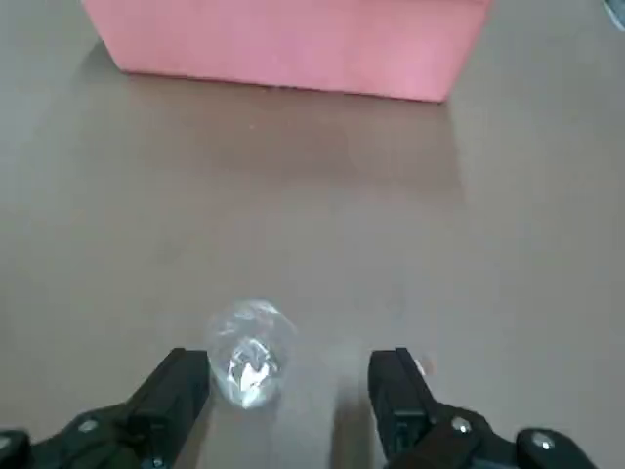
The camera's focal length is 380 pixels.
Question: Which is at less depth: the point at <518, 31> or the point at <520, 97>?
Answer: the point at <520, 97>

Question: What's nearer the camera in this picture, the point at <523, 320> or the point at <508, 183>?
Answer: the point at <523, 320>

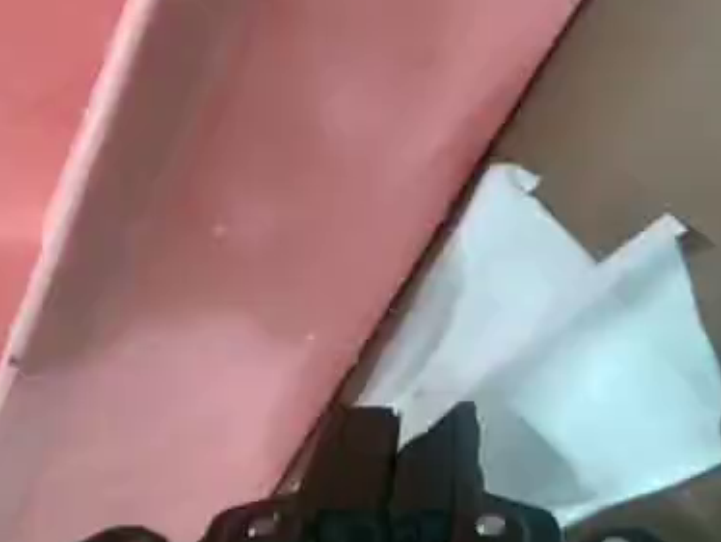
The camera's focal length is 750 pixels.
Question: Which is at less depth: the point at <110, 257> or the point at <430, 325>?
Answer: the point at <110, 257>

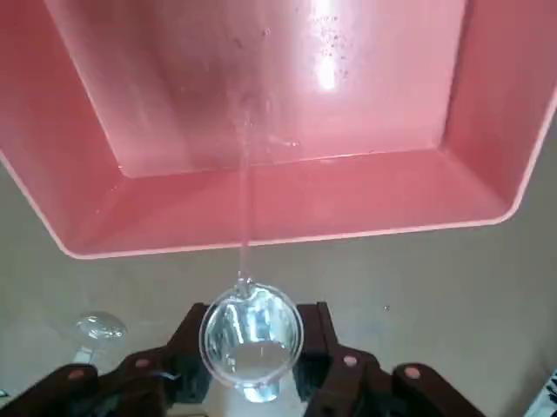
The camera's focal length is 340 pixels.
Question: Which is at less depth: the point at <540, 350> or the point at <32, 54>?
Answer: the point at <32, 54>

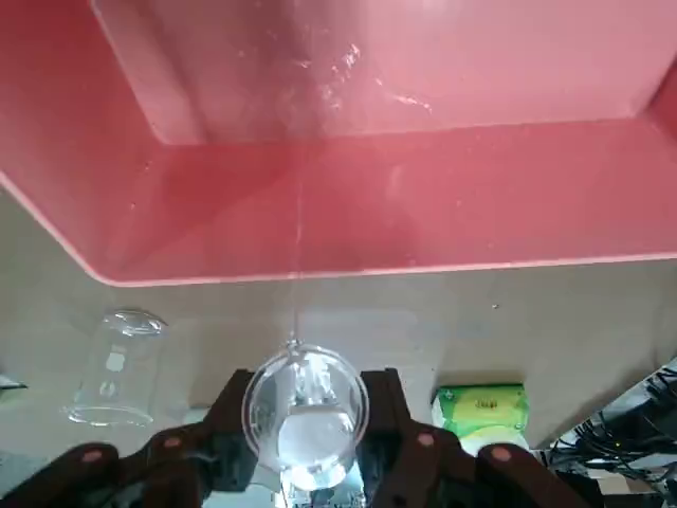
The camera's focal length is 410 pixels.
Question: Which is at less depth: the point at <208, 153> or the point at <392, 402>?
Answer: the point at <392, 402>

